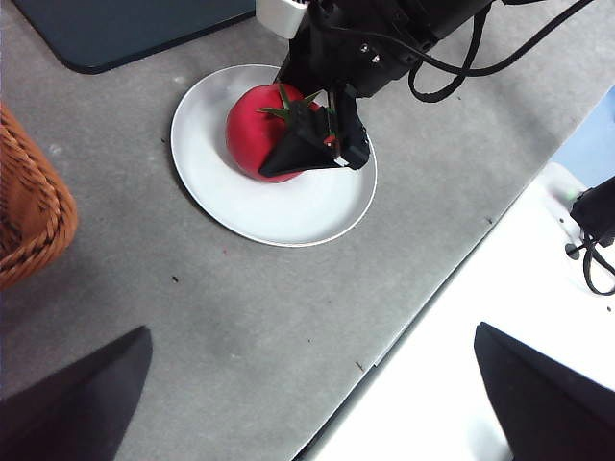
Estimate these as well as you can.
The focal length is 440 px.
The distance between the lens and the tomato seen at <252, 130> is 334 mm.
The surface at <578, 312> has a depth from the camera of 455 mm.
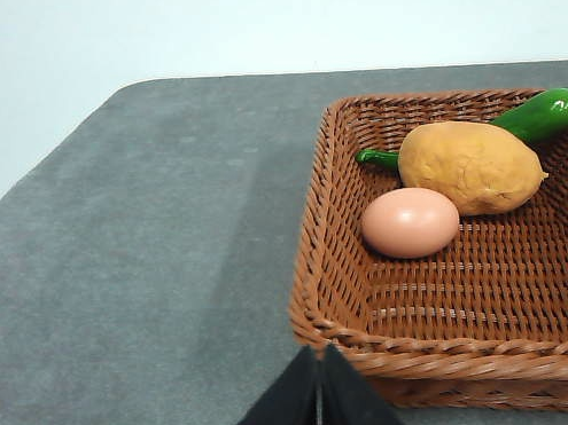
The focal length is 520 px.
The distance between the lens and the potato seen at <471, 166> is 320 mm.
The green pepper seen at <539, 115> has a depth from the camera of 358 mm.
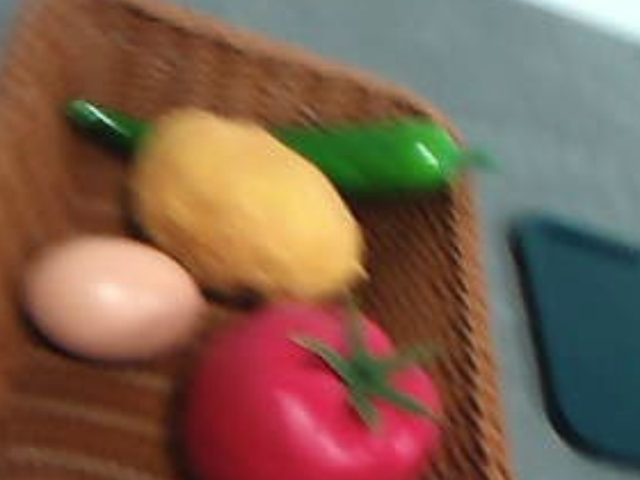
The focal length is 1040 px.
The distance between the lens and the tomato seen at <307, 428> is 302 mm.
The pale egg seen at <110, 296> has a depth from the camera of 349 mm.
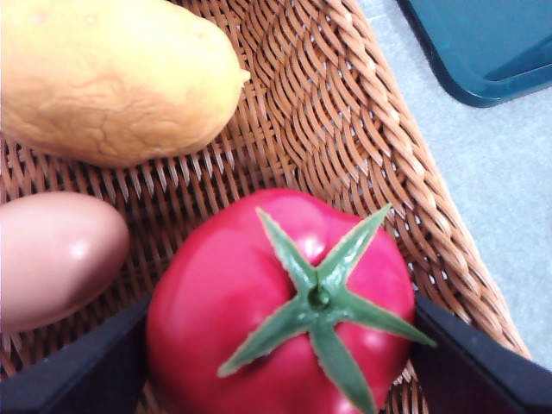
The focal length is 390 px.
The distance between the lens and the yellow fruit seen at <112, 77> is 126 mm.
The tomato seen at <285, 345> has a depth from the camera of 89 mm.
